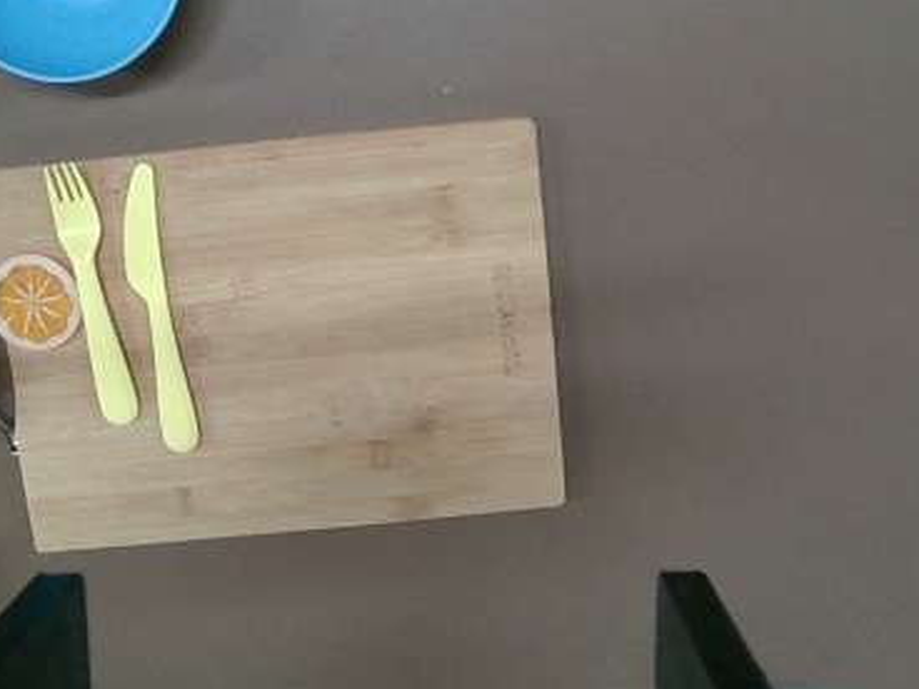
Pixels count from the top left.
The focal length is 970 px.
In terms of actual size, which is smaller: the orange at (31, 298) or the wooden cutting board at (358, 278)? orange
Is the orange at (31, 298) sitting left or right of the wooden cutting board at (358, 278) in the photo? left
